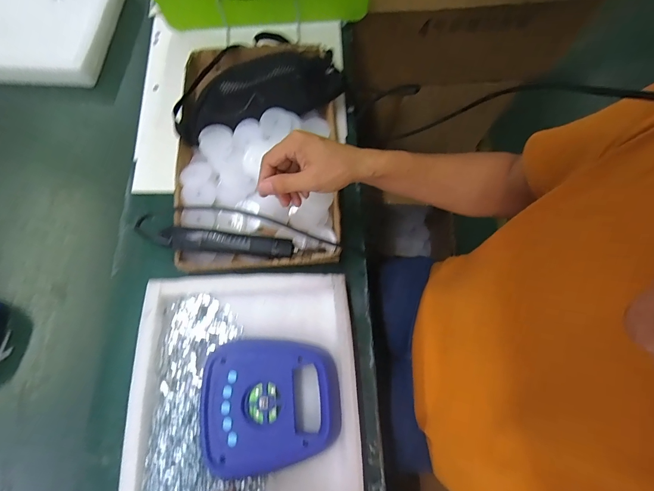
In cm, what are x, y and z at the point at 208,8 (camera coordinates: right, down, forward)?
(-22.2, -44.3, 62.7)

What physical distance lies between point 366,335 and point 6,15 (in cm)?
90.9

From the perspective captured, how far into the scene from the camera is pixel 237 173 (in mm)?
540

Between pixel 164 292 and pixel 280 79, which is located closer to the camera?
pixel 164 292

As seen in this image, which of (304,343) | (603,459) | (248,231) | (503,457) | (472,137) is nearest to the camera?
(603,459)

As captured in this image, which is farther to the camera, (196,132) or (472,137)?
(472,137)

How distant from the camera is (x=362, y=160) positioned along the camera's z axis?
1.413ft

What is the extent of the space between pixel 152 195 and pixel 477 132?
48.33 inches

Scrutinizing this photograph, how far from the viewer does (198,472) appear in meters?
0.424

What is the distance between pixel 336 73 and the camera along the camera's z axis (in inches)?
22.04

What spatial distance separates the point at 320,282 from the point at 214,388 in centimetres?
19.5

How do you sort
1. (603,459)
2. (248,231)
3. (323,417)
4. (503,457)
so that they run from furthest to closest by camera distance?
1. (248,231)
2. (323,417)
3. (503,457)
4. (603,459)

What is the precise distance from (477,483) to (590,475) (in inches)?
6.32

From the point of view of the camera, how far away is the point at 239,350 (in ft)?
1.481

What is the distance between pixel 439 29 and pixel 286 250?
678mm

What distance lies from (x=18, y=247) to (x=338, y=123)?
1.897ft

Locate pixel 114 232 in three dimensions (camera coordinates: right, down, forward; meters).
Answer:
(-0.355, -0.022, 0.559)

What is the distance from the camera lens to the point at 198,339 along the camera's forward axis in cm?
47.4

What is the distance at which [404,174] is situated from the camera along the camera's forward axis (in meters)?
0.456

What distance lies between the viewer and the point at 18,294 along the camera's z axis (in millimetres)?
530

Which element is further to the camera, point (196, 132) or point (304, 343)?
point (196, 132)

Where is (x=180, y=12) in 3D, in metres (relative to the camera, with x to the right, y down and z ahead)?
(-0.275, -0.436, 0.629)

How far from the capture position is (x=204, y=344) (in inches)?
18.71
